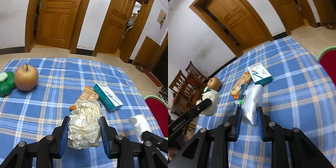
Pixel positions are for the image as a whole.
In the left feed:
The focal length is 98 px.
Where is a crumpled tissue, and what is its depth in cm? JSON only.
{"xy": [84, 128], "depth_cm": 9.5}
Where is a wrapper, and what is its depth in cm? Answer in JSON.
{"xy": [89, 95], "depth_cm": 25.2}
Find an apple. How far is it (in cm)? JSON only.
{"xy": [26, 78], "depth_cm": 19.9}
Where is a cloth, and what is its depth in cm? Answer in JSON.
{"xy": [24, 124], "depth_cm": 16.8}
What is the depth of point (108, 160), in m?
0.161
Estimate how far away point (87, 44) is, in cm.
169.1
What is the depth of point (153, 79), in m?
2.114
